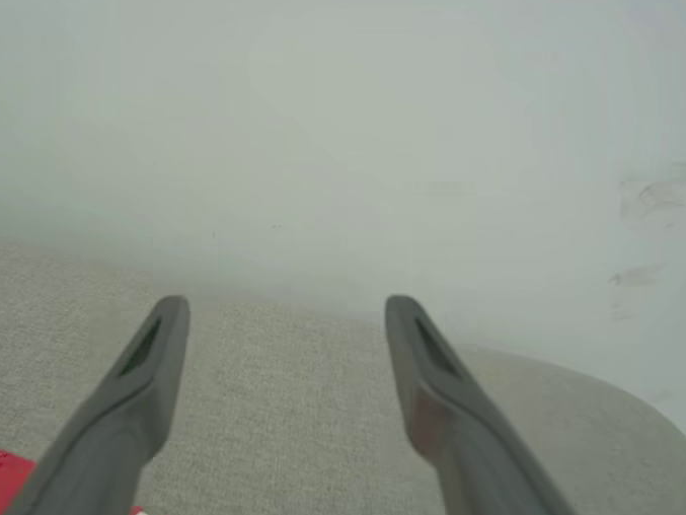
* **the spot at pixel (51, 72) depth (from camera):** 0.459 metres
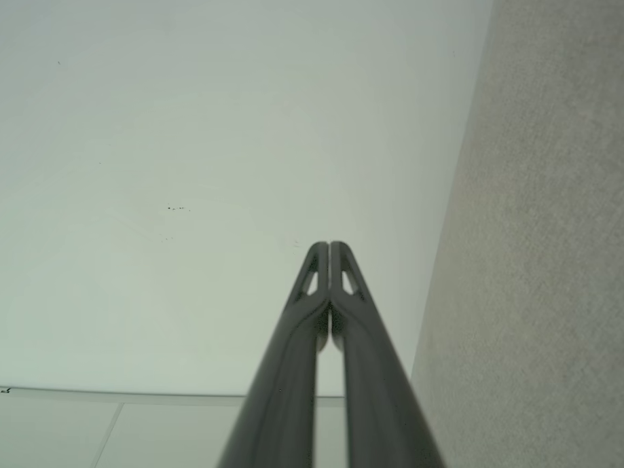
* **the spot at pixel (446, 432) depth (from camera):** 0.380 metres
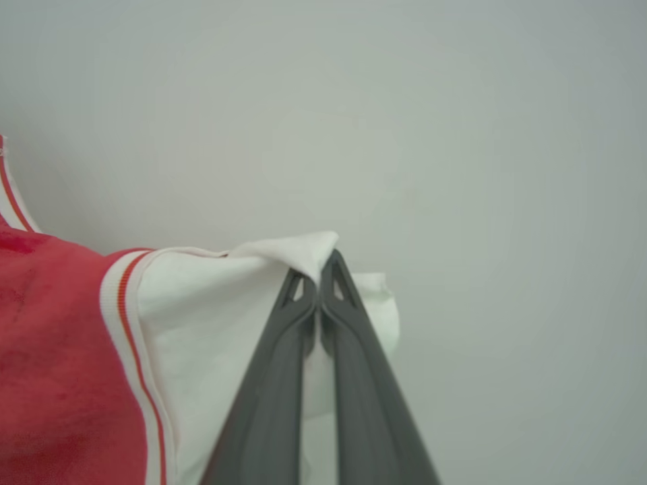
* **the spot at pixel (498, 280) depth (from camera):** 0.231 metres
